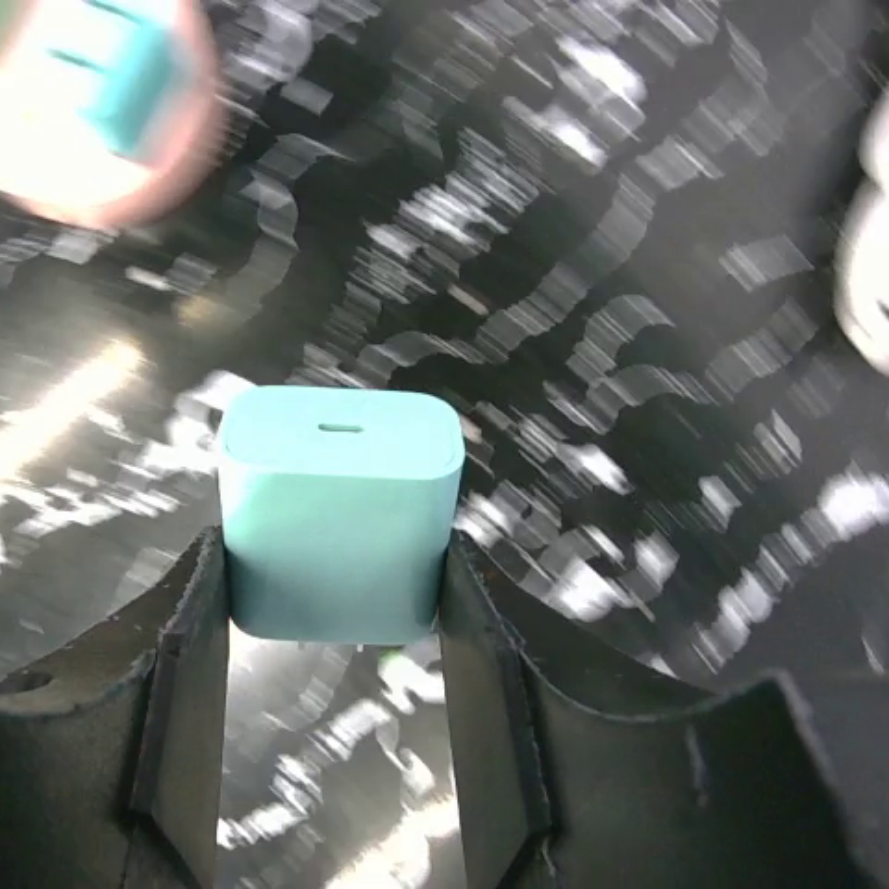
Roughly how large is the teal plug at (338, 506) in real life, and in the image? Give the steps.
True size ≈ 4.8 cm
Edges: (334, 641), (343, 389)
Apparent size = sqrt((343 - 334)^2 + (641 - 389)^2) = 252 px
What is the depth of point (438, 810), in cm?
28.6
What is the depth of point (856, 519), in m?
0.28
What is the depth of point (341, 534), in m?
0.12
